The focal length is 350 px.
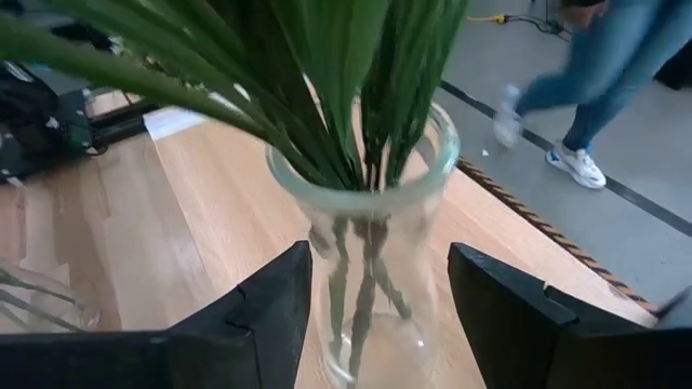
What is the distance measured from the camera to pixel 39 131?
20.03 inches

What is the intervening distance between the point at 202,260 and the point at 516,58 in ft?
8.745

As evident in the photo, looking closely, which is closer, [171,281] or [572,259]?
[572,259]

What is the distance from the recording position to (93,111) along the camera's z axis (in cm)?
62.9

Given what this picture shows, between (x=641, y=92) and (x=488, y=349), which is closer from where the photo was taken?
(x=488, y=349)

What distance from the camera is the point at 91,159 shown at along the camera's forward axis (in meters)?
0.550

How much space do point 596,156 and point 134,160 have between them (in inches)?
76.24

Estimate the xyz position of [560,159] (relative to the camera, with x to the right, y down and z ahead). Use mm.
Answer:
(1009, -172, 1685)

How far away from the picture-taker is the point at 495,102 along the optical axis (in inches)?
81.05

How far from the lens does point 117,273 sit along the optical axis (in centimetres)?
40.3

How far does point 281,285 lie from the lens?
7.4cm

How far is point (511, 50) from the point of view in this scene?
97.25 inches

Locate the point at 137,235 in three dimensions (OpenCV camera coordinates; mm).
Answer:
(-273, 51, 441)

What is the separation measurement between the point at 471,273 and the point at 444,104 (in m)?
2.138

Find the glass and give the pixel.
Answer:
(368, 271)

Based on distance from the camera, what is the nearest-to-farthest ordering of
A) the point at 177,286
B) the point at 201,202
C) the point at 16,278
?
the point at 201,202, the point at 16,278, the point at 177,286

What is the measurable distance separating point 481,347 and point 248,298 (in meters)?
0.057

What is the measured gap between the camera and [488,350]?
0.081 meters
